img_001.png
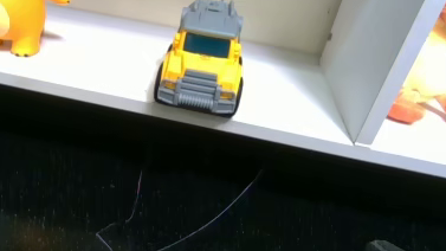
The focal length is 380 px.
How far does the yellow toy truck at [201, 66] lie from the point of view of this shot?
About 268 millimetres
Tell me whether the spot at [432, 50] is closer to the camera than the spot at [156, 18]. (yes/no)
Yes
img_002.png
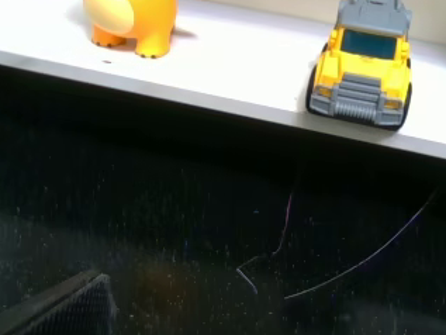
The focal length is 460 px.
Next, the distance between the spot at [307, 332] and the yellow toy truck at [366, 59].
About 165 millimetres
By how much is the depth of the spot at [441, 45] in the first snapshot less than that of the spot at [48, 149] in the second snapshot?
61 millimetres
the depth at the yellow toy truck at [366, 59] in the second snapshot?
About 256 millimetres
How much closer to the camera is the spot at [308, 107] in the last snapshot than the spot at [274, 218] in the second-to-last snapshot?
80 millimetres
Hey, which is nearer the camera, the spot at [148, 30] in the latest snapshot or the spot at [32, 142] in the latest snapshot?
The spot at [148, 30] in the latest snapshot
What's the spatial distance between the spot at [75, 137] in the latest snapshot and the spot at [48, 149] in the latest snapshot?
About 27 millimetres
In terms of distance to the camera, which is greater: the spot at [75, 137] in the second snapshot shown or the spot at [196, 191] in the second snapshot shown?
The spot at [75, 137] in the second snapshot shown
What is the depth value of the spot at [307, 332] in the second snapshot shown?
About 267 millimetres
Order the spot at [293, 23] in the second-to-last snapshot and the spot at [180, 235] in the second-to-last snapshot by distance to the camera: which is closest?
The spot at [180, 235] in the second-to-last snapshot
